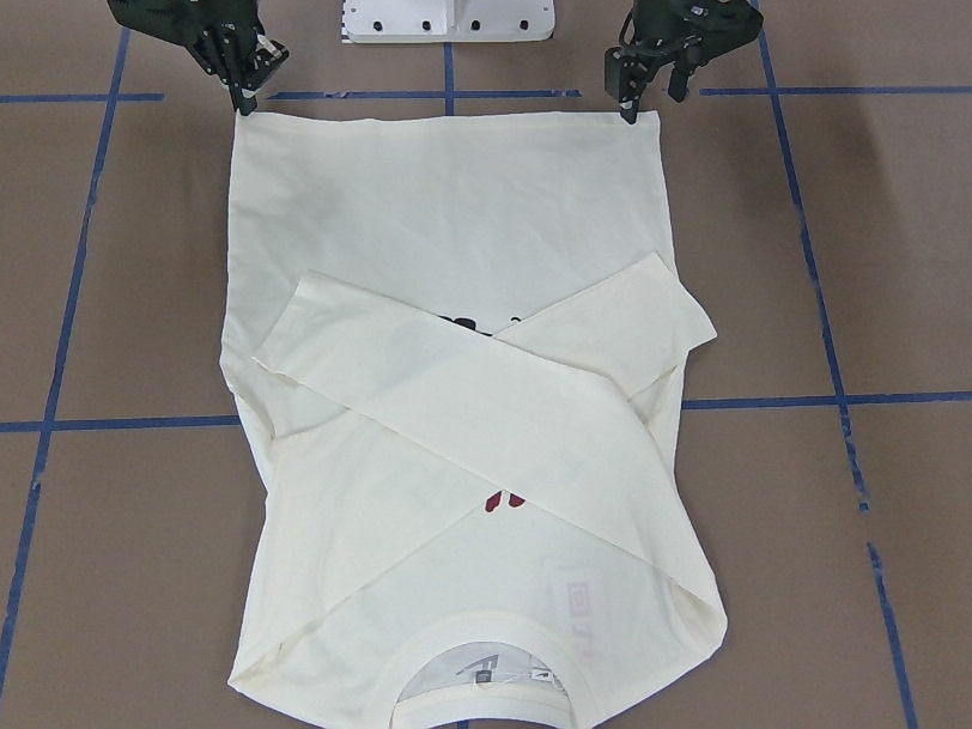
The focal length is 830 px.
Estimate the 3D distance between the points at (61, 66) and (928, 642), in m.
1.122
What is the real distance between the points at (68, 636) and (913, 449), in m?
0.823
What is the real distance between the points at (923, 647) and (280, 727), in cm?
58.0
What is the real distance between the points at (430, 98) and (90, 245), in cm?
41.6
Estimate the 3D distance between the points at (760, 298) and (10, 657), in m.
0.799
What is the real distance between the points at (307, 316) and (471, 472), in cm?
23.9
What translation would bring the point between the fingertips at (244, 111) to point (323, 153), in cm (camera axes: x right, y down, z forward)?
7.6, 3.8, 4.6
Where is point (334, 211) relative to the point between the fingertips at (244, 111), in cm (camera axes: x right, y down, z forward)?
9.5, 10.7, 1.7
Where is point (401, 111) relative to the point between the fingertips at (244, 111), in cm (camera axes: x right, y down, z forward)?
16.2, -1.8, 7.6
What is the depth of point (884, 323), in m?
0.900
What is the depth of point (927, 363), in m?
0.881
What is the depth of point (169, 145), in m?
0.956
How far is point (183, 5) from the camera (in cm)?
72.1
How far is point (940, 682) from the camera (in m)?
0.751
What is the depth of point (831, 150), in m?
0.997
